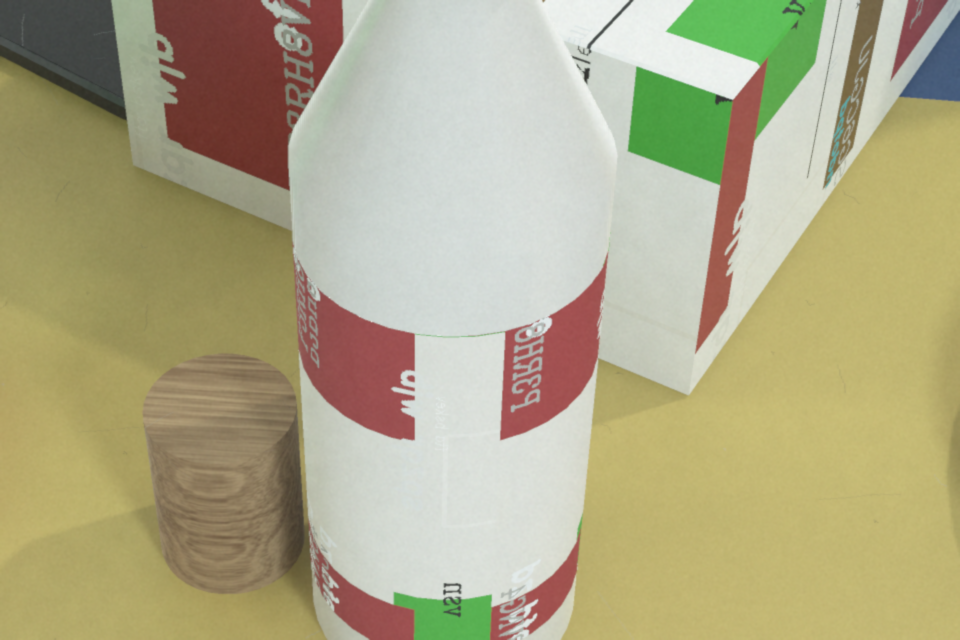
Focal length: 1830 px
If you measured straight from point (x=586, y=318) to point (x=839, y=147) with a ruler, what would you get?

210 mm

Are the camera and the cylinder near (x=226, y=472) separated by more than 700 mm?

nope

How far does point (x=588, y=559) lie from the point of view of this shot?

453 mm

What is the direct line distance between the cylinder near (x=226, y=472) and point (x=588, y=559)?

96 mm

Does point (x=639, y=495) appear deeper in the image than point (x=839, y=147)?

nope

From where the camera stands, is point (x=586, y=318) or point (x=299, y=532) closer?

point (x=586, y=318)

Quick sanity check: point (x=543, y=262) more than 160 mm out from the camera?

yep

